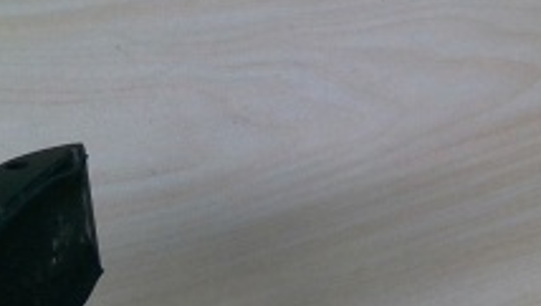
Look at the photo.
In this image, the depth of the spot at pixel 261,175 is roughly 17 centimeters.
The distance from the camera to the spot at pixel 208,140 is 17 centimeters.
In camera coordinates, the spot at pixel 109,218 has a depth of 16 centimeters.
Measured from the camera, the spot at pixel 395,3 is 20 centimeters away.
